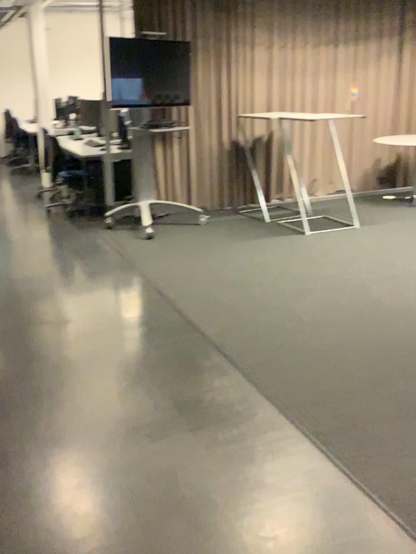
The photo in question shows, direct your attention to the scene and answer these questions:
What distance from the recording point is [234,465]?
2.56 m

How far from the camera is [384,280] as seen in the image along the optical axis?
4688mm

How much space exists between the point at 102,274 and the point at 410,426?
9.27 ft

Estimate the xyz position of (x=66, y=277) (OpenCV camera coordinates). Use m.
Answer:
(-1.11, 0.00, 4.85)

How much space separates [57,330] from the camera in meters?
3.90

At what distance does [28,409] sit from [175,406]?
0.70 meters

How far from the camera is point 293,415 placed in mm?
2918

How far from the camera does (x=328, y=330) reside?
12.7 feet

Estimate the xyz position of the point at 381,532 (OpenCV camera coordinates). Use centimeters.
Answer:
(58, 86, 217)

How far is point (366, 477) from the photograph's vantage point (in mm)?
2465

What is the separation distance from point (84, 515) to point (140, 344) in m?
1.51

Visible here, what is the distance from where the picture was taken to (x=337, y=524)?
2.21 metres

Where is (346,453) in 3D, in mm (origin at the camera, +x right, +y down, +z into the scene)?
(565, 723, 2617)

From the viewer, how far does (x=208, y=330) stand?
3.90 m

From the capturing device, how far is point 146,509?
230 cm
